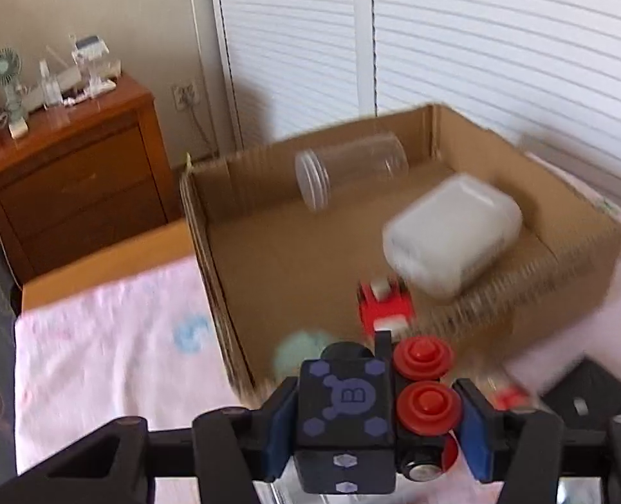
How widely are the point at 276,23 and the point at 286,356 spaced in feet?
3.316

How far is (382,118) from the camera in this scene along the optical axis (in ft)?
1.413

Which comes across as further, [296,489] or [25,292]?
[25,292]

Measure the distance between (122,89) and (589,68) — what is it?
3.300ft

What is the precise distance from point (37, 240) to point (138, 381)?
0.886 m

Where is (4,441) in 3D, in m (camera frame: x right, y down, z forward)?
(-0.427, 0.245, 0.517)

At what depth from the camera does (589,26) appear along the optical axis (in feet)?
1.460

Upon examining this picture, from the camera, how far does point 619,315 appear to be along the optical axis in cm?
29.6

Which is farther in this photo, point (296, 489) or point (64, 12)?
point (64, 12)

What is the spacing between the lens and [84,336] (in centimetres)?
35.4

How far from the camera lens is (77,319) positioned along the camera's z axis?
1.214ft

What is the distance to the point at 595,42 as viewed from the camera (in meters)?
0.449

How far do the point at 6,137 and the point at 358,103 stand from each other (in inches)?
33.06

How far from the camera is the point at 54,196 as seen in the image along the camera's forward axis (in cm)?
99.1

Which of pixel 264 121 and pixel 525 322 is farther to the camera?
pixel 264 121

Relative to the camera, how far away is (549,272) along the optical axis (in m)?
0.241

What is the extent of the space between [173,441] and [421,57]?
734 millimetres

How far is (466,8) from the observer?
0.585m

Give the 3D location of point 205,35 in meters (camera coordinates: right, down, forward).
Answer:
(-0.347, -0.680, 1.383)

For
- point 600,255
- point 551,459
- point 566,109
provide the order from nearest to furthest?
point 551,459
point 600,255
point 566,109

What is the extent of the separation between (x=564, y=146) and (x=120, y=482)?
63.2cm

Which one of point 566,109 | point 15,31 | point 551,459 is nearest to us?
point 551,459

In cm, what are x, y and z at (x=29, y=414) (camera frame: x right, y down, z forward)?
(-21.3, 11.5, 29.8)
